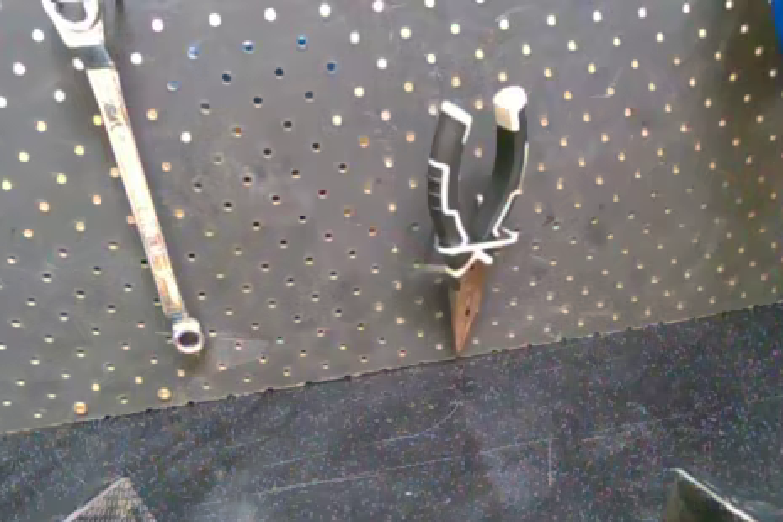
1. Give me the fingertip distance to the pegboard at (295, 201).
24.7 cm.
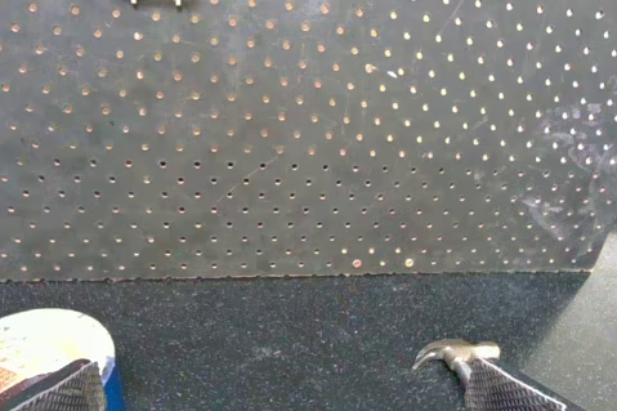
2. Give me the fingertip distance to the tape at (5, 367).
23.5 cm.
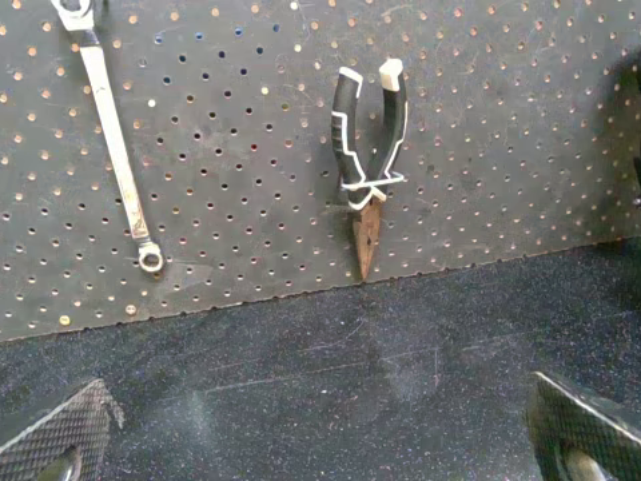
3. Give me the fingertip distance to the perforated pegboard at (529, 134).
33.4 cm.
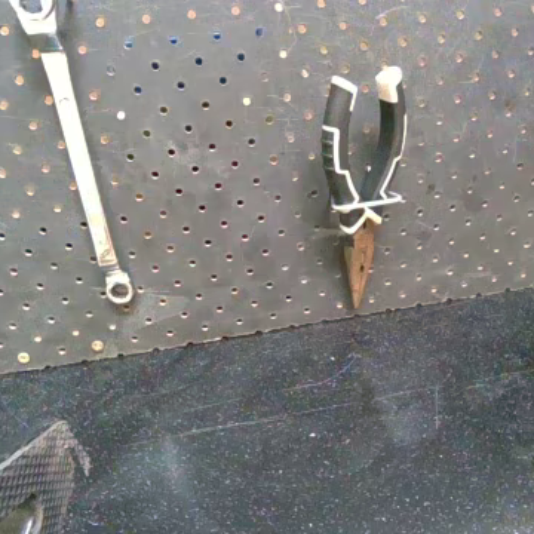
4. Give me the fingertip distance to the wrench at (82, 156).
25.5 cm.
